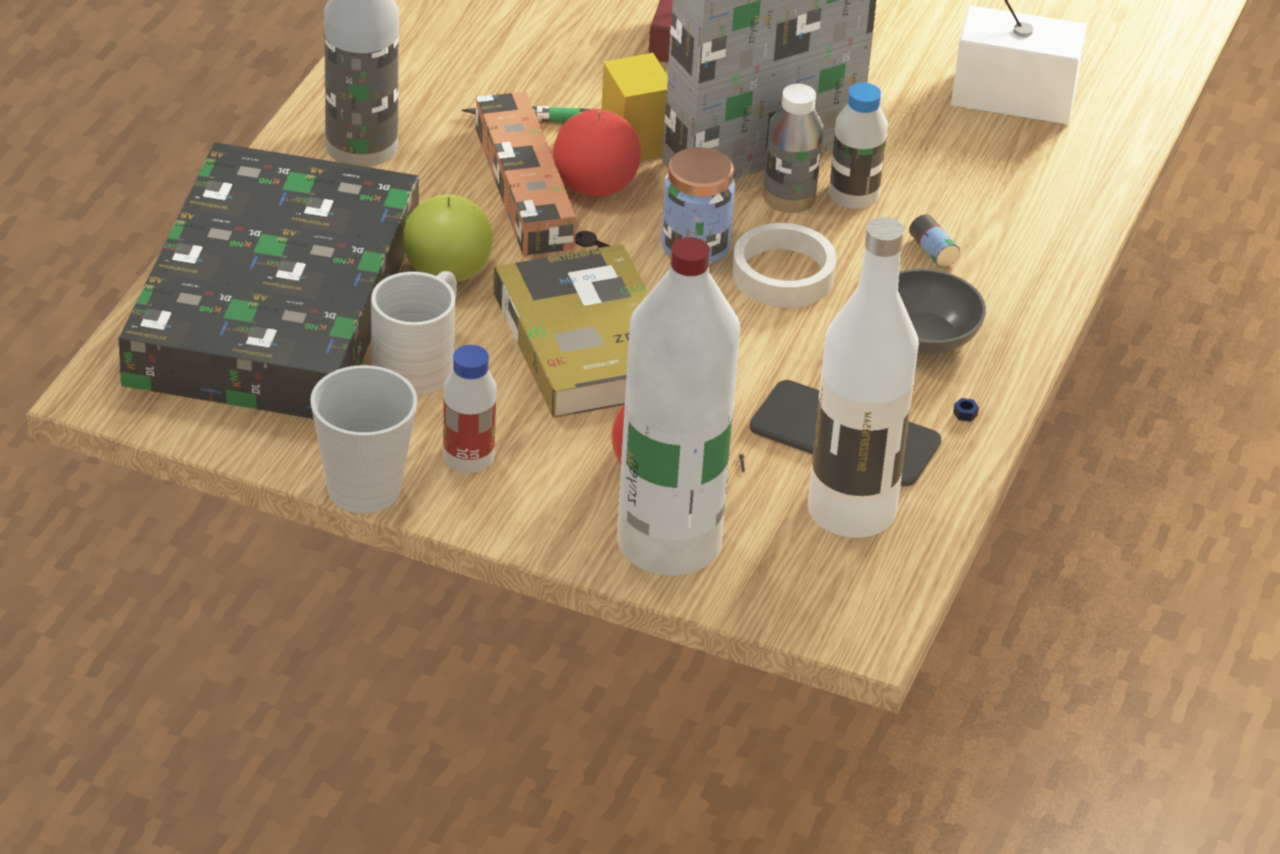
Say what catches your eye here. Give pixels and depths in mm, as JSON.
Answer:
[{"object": "bowl", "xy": [941, 309], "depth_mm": 3302}]

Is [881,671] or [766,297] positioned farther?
[766,297]

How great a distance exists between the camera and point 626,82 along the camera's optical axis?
3.419 m

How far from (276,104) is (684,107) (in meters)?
1.466

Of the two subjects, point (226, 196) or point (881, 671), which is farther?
point (226, 196)

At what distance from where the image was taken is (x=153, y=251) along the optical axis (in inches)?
177.49

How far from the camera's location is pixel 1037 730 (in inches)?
155.96

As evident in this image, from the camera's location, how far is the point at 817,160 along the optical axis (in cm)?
338.4

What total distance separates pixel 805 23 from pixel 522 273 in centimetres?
36.0

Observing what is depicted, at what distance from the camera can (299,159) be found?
3.343m

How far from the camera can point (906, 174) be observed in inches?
136.36

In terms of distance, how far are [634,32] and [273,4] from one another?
140.1 cm

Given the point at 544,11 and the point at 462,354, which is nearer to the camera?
the point at 462,354

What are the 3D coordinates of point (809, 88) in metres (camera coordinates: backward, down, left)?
(-3.357, -0.311, -0.156)

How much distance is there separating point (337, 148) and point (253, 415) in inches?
14.57

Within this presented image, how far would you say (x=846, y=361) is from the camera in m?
2.961

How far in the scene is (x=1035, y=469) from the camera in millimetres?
4283

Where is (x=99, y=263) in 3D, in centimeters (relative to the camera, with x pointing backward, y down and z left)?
(-448.5, -20.1, 66.3)
